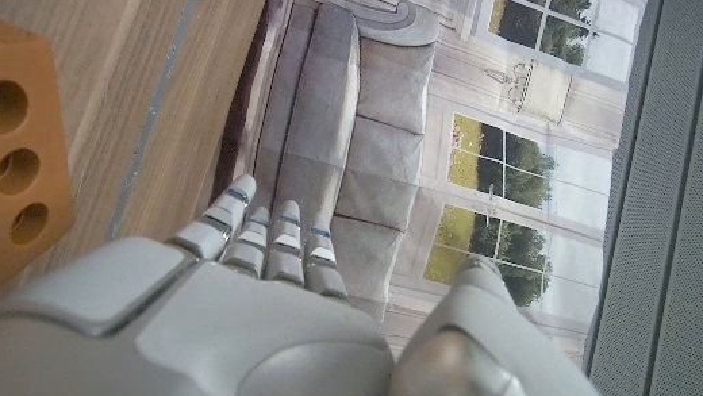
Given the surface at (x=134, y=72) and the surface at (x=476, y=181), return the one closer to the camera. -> the surface at (x=134, y=72)
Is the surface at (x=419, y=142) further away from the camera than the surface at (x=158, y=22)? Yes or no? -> yes
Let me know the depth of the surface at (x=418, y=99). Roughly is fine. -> ~64 cm
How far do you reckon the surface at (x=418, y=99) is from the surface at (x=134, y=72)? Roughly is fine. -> ~51 cm
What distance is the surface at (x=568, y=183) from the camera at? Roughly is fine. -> ~68 cm
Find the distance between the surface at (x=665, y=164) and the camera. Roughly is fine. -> ~123 cm
